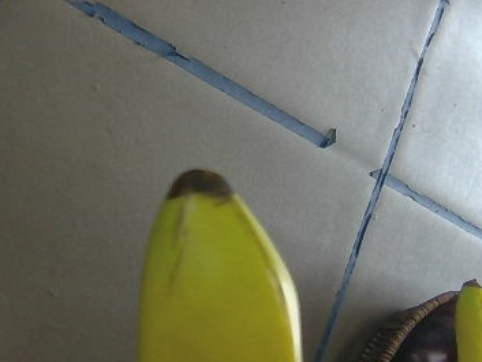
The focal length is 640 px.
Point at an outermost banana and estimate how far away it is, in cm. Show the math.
Position in the image: (219, 312)
Endpoints: (141, 305), (296, 305)
Size in the image = 296 − 141 = 155 px
Physical size ≈ 3.5 cm
Depth = focal length × physical size ÷ size in the image = 640 × 3.5 ÷ 155 = 14.5 cm
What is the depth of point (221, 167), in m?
0.452
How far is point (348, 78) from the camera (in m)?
0.525
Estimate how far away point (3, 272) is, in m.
0.360
